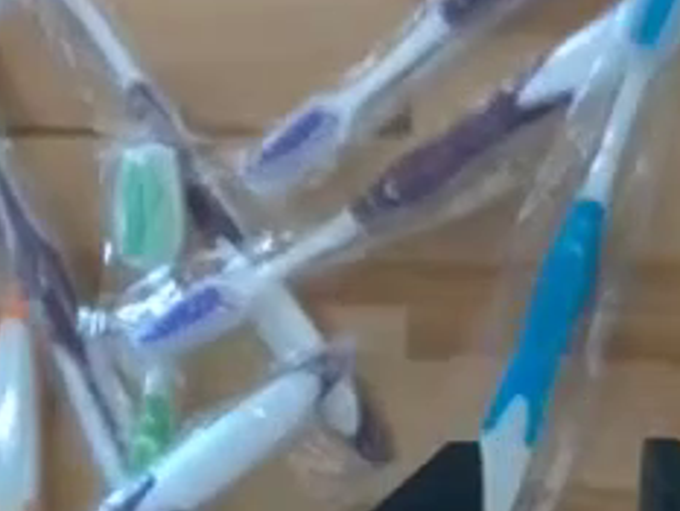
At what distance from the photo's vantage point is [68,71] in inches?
11.00

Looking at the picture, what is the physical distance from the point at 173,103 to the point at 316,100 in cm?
4.4

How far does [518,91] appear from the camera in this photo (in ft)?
0.744

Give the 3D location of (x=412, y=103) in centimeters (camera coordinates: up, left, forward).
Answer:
(3.8, -1.9, 24.1)

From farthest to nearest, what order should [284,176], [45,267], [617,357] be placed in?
1. [45,267]
2. [284,176]
3. [617,357]

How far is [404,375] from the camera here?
0.244 metres

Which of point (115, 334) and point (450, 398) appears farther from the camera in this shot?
point (115, 334)

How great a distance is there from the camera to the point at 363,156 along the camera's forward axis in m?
0.243

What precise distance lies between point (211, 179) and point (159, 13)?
50mm

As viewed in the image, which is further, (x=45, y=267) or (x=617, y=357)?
(x=45, y=267)

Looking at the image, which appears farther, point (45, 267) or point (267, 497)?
point (45, 267)

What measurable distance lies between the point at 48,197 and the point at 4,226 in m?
0.016

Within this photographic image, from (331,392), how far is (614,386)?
0.240 ft

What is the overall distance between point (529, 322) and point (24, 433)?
0.147 metres

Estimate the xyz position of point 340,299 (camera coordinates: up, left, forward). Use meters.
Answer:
(-0.012, -0.001, 0.250)

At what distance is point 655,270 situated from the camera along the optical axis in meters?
0.220

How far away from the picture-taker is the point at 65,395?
0.908 feet

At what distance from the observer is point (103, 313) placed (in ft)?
0.887

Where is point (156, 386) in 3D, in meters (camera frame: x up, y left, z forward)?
(-0.035, 0.047, 0.260)

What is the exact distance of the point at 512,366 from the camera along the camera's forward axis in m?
0.233

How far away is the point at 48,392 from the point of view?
0.280m

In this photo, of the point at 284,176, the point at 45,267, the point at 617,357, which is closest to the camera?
the point at 617,357
